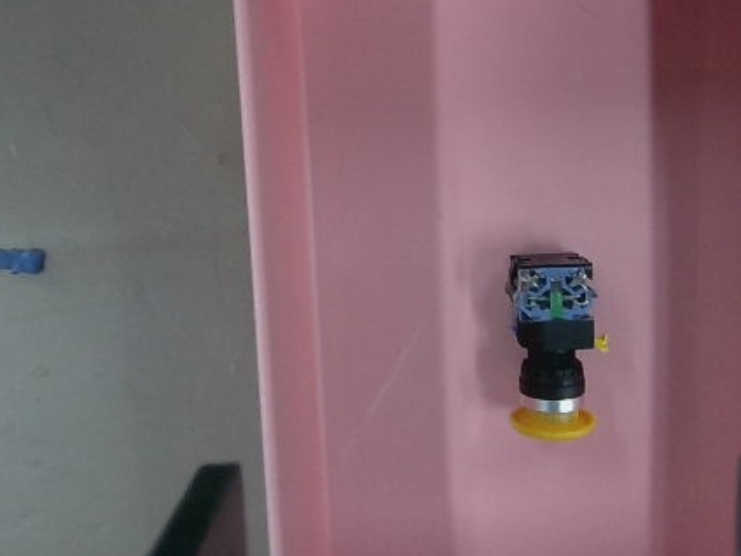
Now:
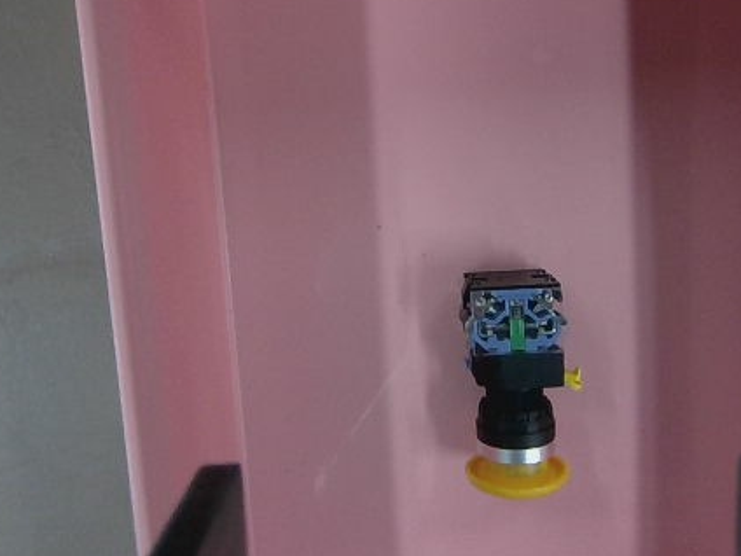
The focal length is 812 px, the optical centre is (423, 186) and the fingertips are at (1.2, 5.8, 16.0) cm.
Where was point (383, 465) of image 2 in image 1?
[439, 415]
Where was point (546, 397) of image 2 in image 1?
[577, 358]
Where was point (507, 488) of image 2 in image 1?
[545, 432]
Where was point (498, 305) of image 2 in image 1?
[541, 280]
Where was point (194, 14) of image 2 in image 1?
[294, 38]
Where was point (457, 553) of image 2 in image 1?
[499, 489]
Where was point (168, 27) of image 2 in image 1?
[283, 51]
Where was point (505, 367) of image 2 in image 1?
[545, 332]
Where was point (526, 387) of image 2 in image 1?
[562, 349]
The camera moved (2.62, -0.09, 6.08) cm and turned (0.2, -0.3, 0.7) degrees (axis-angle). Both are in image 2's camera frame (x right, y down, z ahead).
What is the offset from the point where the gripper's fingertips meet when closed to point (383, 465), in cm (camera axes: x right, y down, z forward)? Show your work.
Match in image 1: (439, 415)
Lens distortion: small
Corrected for the turn = (439, 415) rotated by (-0.2, 0.3, -0.7) degrees = (446, 418)
Parallax in x = 446 - 383 = 63 px
Pixels from centre = 446 - 423 = 23 px
Depth = (focal length * move right - pixels from centre * move ahead) / parallax = (812 * 2.62 - 23 * 6.08) / 63 = (2127.44 - 139.84) / 63 = 1987.6 / 63 = 31.5 cm
Right of the camera = (x - centre x) * depth / focal length = (383 - 423) * 31.5 / 812 = -1.6 cm
Down from the camera = (y - centre y) * depth / focal length = (465 - 186) * 31.5 / 812 = 10.8 cm
From the fingertips = (right, down, depth) - fingertips = (-1.6, 10.8, 31.5) - (1.2, 5.8, 16.0) = (-2.8, 5.0, 15.5) cm
Between the fingers? no
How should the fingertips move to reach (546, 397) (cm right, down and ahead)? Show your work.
Match in image 1: (577, 358)
Lens distortion: small
Corrected for the turn = (577, 358) rotated by (-0.2, 0.3, -0.7) degrees = (584, 359)
Parallax in x = 584 - 546 = 38 px
Pixels from centre = 584 - 423 = 161 px
Depth = (focal length * move right - pixels from centre * move ahead) / parallax = (812 * 2.62 - 161 * 6.08) / 38 = (2127.44 - 978.88) / 38 = 1148.56 / 38 = 30.2 cm
Right of the camera = (x - centre x) * depth / focal length = (546 - 423) * 30.2 / 812 = 4.6 cm
Down from the camera = (y - centre y) * depth / focal length = (397 - 186) * 30.2 / 812 = 7.8 cm
From the fingertips = (right, down, depth) - fingertips = (4.6, 7.8, 30.2) - (1.2, 5.8, 16.0) = (3.4, 2.0, 14.2) cm
Between the fingers? no
